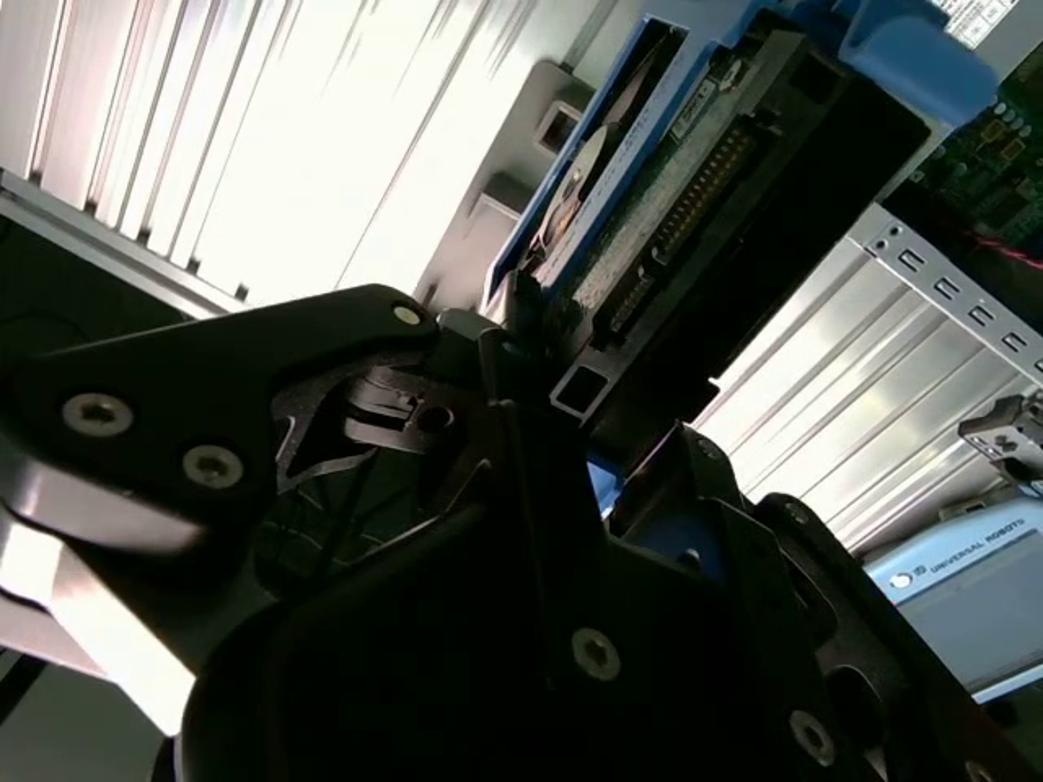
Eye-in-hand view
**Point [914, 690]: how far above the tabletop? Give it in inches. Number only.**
14.7

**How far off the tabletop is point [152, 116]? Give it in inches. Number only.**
0.0

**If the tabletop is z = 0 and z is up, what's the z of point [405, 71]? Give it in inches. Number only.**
0.0

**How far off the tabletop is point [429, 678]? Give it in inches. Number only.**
15.6

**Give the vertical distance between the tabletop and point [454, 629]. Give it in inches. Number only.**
15.3

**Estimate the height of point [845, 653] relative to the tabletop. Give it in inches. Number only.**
14.5

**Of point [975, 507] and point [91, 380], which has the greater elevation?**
point [91, 380]

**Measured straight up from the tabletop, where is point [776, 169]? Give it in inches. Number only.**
12.8

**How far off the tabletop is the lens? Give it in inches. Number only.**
17.1

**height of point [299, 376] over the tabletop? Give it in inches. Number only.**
14.2

